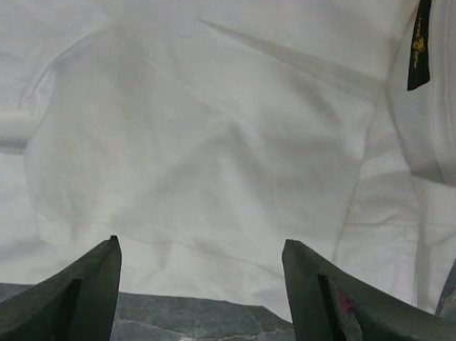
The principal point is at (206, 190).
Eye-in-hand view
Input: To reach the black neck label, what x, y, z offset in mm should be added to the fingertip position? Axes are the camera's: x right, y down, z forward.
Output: (105, -77, 48)
